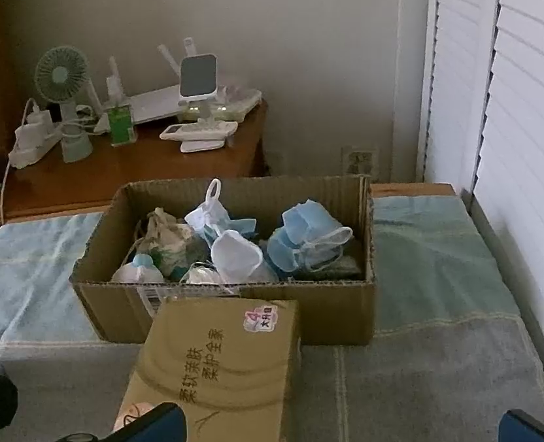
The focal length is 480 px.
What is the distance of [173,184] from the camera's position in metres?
0.442

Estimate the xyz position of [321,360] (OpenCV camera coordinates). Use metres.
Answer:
(0.035, 0.099, 0.338)

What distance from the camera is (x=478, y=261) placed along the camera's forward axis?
41.1 centimetres

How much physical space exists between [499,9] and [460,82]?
0.279 meters

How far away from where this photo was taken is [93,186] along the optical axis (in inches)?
29.66

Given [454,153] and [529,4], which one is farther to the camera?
[454,153]

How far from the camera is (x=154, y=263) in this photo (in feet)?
1.277

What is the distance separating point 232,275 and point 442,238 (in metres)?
0.216

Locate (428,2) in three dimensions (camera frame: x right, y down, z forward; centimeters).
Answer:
(27.9, -42.9, 83.6)

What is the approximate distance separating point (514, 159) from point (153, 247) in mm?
327

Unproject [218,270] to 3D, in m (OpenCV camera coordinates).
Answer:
(-0.038, 0.034, 0.343)

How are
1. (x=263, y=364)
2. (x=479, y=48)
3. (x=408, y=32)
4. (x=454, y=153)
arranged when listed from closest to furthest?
(x=263, y=364), (x=479, y=48), (x=454, y=153), (x=408, y=32)

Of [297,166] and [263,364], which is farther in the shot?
[297,166]

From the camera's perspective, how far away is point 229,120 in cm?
88.1

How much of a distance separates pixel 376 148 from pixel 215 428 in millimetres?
917

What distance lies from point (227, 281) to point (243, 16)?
749 mm

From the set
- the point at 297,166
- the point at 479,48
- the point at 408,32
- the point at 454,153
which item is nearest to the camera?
the point at 479,48

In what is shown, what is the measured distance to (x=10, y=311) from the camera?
0.428 meters

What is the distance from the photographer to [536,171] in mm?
361

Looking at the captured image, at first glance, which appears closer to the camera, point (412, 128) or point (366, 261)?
point (366, 261)

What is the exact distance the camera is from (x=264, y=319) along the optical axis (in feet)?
0.974

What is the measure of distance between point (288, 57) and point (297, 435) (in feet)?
2.735

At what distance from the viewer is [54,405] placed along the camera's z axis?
1.081 ft
